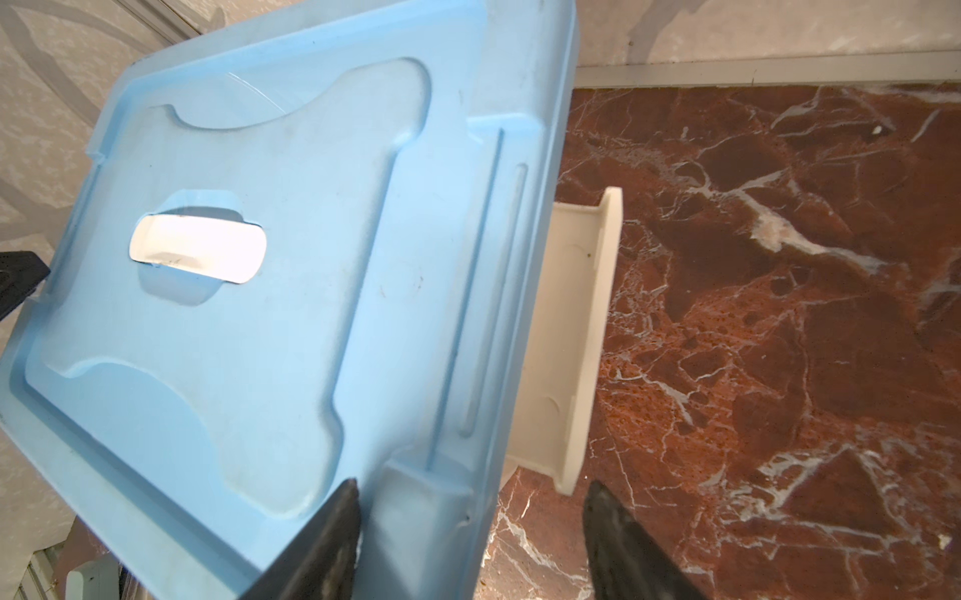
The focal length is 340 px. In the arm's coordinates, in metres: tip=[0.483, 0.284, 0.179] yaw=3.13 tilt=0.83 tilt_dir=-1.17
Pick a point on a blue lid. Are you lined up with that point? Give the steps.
Blue lid: pixel (362, 126)
Spot straight below the gripper: (464, 495)
Offset right in the image: about -0.041 m
Offset up in the image: about 0.124 m
Image right, in the arm's axes = (cos(yaw), sin(yaw)) = (cos(3.13), sin(3.13)) = (-1.000, 0.012)
Image up, in the arm's axes = (-sin(yaw), cos(yaw)) = (-0.012, -1.000)
Move = offset right * image right + offset up * image up = -0.041 * (-1.000, 0.012) + 0.124 * (-0.012, -1.000) = (0.040, -0.124) m
New position = tip + move = (0.483, 0.284) + (0.040, -0.124) = (0.523, 0.160) m
Length of the move = sqrt(0.040^2 + (-0.124)^2) = 0.130 m
Lined up (within 0.02 m)? 0.130 >= 0.02, so no
